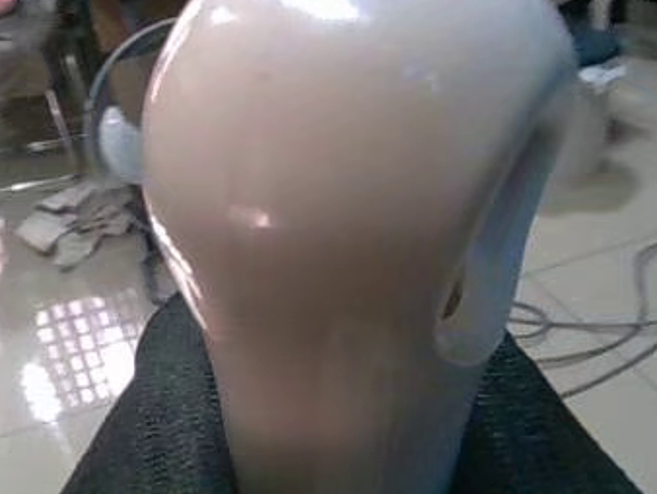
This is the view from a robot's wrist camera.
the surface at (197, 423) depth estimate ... 6.2 centimeters
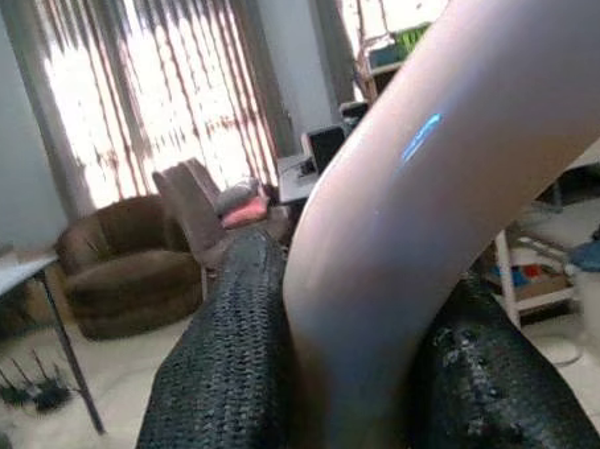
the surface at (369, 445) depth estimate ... 7.8 centimeters
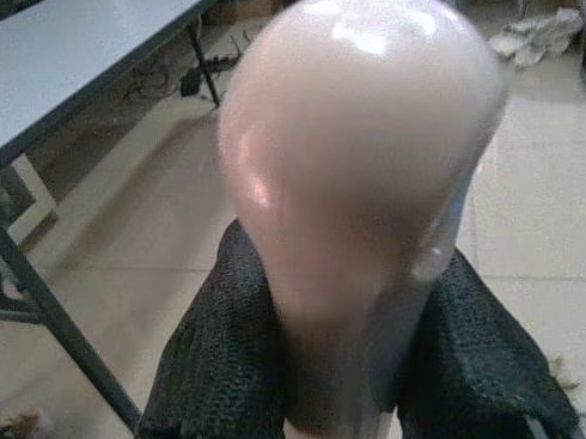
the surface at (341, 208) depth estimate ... 6.6 centimeters
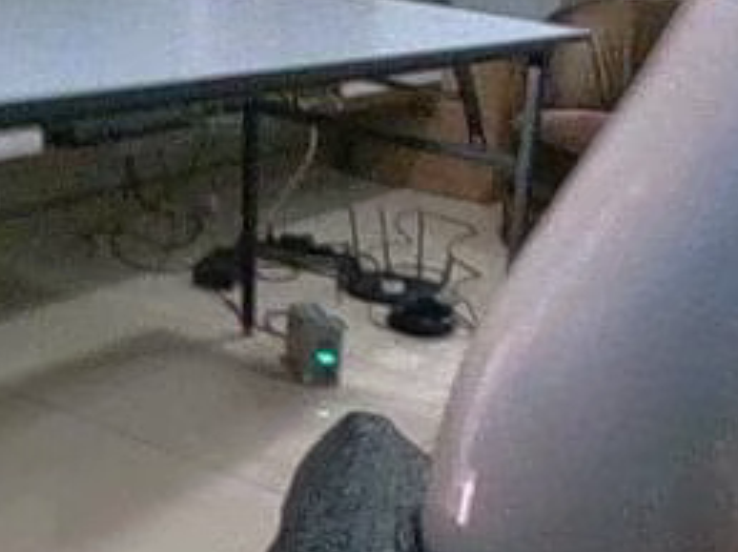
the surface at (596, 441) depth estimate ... 6.6 centimeters
